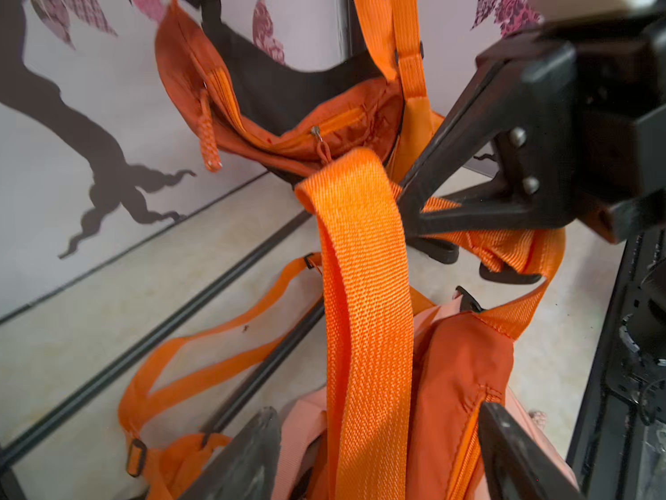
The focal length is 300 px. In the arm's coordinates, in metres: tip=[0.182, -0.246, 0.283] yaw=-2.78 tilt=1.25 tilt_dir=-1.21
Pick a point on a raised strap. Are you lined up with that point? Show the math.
Raised strap: pixel (365, 301)
Where the gripper would land if it went straight down: (375, 452)
Offset right in the picture ≈ -0.003 m
Offset up in the picture ≈ 0.035 m
Picture right, in the arm's axes = (cos(yaw), sin(yaw)) = (cos(-2.78), sin(-2.78)) = (-0.935, -0.354)
Picture up, in the arm's axes = (-sin(yaw), cos(yaw)) = (0.354, -0.935)
Move = offset right × picture right + offset up × picture up = -0.003 × (-0.935, -0.354) + 0.035 × (0.354, -0.935) = (0.015, -0.032) m
Goal = tip + move = (0.182, -0.246) + (0.015, -0.032) = (0.197, -0.278) m
Distance to move = √(0.015² + (-0.032)²) = 0.035 m
Lined up (within 0.02 m)? 0.035 ≥ 0.02, so no
